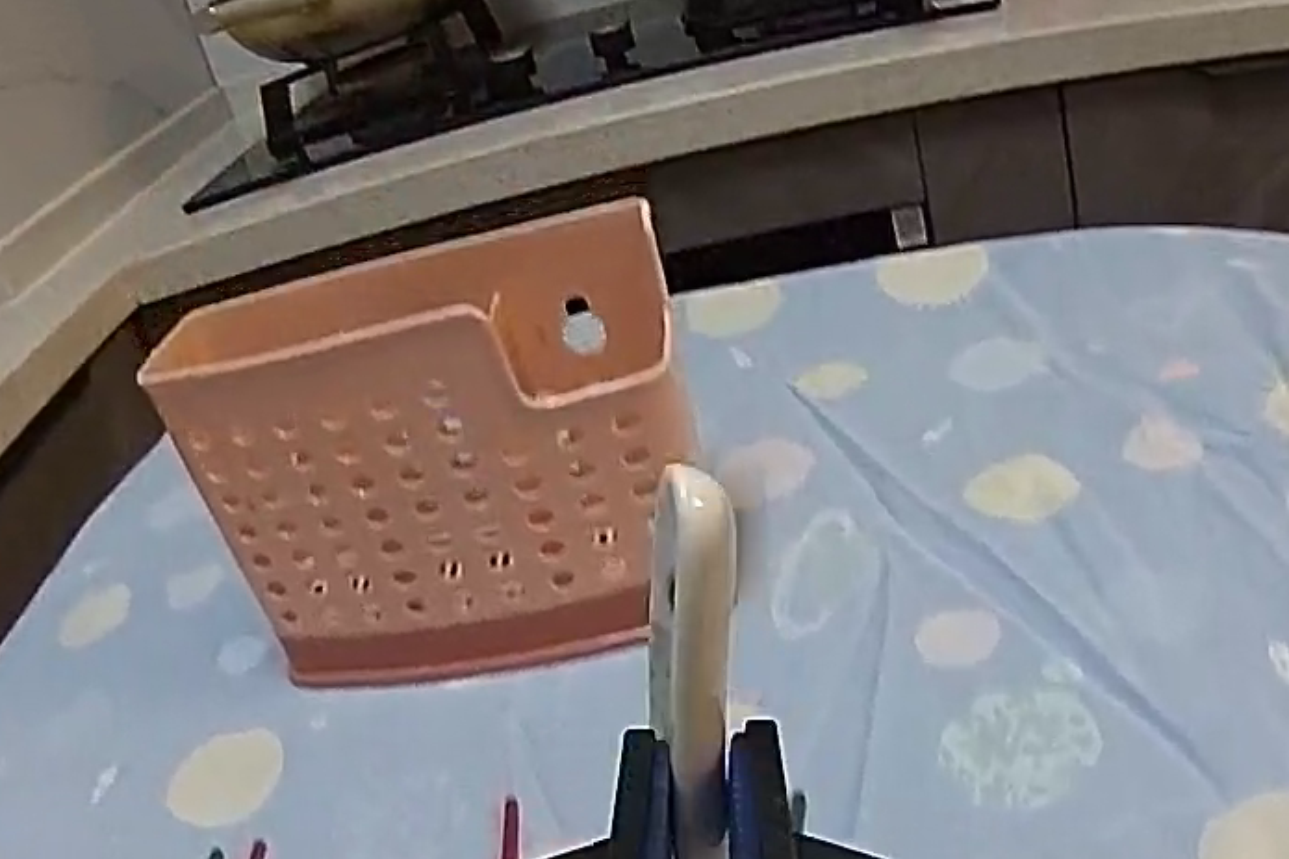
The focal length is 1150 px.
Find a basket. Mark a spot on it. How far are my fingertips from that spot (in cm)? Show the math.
Where the fingertips would meet: at (712, 801), depth ≈ 12.9 cm
Basket: at (421, 446), depth ≈ 37.8 cm
Ahead = object depth − fingertip depth = 37.8 − 12.9 = 24.9 cm
Right of the fingertips ≈ -9.5 cm
Down from the fingertips ≈ -4.9 cm
Distance = √(ahead² + right² + down²) = √(24.9² + (-9.5)² + (-4.9)²) = 27.1 cm
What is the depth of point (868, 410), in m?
0.516
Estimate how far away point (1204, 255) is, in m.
0.563
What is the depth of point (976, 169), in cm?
86.1
